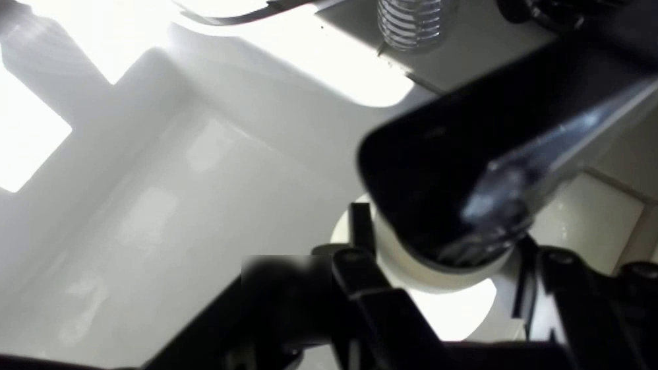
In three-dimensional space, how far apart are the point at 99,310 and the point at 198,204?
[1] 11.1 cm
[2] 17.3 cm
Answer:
2
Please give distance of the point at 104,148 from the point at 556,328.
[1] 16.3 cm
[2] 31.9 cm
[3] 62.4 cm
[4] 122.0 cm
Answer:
3
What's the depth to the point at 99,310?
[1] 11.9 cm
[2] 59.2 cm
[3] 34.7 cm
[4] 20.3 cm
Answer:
2
